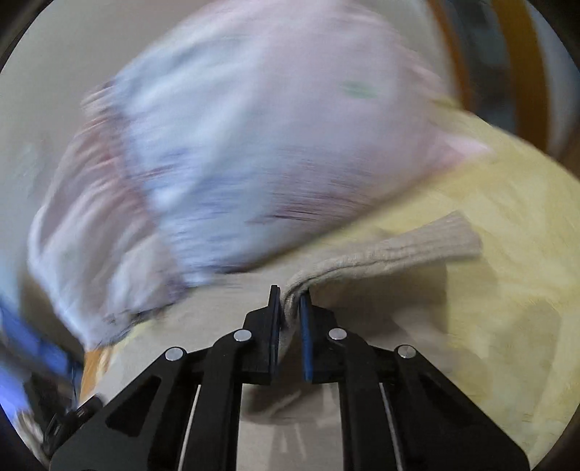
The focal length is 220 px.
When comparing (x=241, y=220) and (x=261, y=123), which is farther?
(x=241, y=220)

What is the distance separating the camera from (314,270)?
108mm

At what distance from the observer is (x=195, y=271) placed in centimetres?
29.4

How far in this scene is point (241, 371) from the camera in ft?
0.207

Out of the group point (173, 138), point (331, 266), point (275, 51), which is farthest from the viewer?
point (173, 138)

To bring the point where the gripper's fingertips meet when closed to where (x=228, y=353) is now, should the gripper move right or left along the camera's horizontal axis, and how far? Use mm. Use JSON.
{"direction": "left", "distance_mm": 22}

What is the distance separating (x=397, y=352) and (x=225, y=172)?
0.220 metres

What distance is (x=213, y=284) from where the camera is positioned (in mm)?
298

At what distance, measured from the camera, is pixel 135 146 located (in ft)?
0.820

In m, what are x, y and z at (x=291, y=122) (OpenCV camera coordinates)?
(0.002, -0.111, 0.198)

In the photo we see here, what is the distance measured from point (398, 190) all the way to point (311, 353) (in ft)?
0.745

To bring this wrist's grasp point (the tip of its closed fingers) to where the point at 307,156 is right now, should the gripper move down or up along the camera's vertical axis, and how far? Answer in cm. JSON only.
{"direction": "up", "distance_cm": 11.5}

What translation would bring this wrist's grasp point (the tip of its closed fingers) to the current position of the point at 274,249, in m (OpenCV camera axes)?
(-0.019, -0.021, 0.139)

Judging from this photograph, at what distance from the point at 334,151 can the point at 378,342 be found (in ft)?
0.573

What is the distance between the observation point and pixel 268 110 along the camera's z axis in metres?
0.195

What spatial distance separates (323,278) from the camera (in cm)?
10.7

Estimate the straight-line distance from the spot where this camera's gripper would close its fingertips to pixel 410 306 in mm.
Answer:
99

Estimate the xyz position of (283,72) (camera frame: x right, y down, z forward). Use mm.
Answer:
(-6, -165, 182)

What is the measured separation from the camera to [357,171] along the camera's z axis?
0.705 ft

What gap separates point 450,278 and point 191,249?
293 millimetres

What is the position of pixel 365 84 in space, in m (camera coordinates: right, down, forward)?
(0.078, -0.155, 0.181)

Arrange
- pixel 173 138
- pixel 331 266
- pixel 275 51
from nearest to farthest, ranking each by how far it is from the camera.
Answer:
pixel 331 266
pixel 275 51
pixel 173 138

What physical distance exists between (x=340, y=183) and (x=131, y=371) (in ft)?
1.481

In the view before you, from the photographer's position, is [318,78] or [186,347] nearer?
[318,78]

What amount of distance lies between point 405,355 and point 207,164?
238 millimetres

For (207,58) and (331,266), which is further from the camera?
(207,58)

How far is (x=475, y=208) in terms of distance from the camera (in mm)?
175
